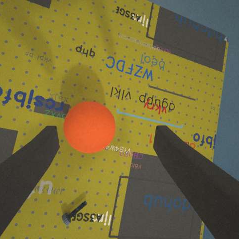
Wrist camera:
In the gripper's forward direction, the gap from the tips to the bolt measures 17 mm.
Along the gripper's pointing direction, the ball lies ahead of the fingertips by 25 mm.
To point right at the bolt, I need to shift 51 mm left and 137 mm down.
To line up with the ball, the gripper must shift left.
